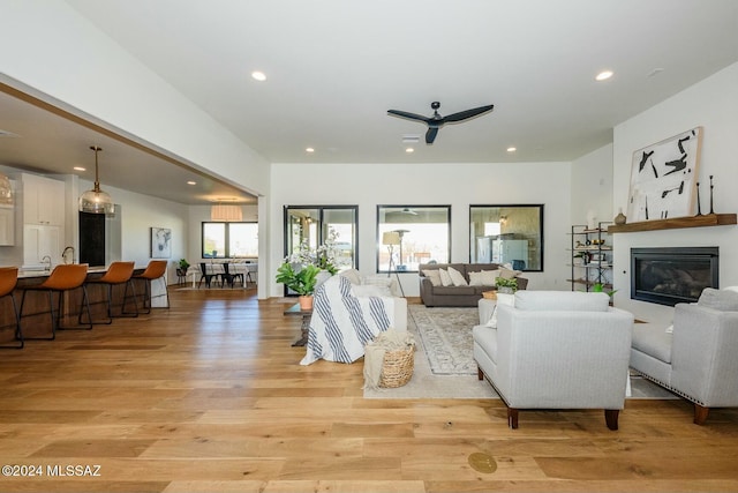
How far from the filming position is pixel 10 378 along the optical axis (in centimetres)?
288

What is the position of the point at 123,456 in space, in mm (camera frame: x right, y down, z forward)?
(-1407, 1205, 1821)

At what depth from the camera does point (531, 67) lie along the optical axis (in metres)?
3.35

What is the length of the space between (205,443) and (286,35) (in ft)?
10.5

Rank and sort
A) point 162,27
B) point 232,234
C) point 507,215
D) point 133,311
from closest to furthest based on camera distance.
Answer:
point 162,27 < point 133,311 < point 507,215 < point 232,234

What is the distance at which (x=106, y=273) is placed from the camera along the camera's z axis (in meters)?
5.02

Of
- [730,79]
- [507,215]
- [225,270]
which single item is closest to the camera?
[730,79]

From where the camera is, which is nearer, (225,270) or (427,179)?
(427,179)

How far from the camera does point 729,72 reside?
3457mm

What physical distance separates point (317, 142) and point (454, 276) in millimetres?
3635

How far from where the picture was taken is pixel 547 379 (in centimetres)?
197

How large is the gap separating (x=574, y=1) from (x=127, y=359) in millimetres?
5219

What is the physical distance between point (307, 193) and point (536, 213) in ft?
17.4

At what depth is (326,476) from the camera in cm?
167

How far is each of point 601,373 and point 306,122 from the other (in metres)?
4.60

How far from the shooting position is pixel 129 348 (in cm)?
372

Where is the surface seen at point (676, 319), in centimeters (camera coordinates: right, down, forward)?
(212, 50, 219)

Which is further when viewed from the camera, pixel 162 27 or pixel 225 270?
pixel 225 270

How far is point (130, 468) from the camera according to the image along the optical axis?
173 cm

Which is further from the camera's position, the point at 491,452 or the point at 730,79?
the point at 730,79

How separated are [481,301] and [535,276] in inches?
170

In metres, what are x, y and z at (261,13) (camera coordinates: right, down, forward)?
(-0.87, -1.88, 2.56)

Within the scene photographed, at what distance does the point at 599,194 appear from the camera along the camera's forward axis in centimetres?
626
